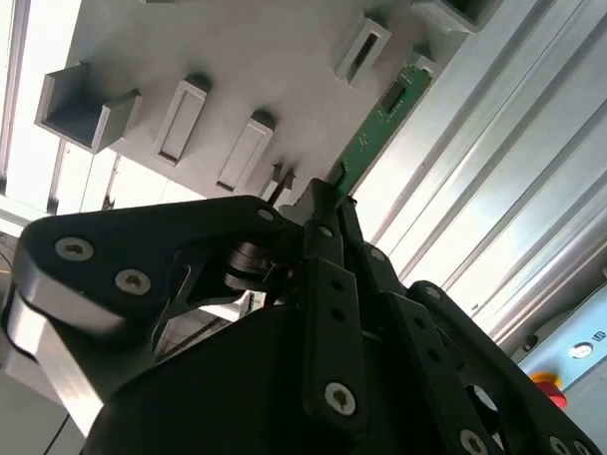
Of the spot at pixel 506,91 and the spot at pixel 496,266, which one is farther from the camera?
the spot at pixel 496,266

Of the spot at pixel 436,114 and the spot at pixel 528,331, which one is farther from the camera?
the spot at pixel 528,331

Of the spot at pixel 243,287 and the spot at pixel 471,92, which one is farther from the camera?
the spot at pixel 471,92

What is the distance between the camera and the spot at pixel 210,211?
roughly 10.6 centimetres

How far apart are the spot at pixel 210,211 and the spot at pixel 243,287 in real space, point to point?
roughly 2.4 centimetres

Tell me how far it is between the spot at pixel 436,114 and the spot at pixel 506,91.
roughly 4.5 centimetres

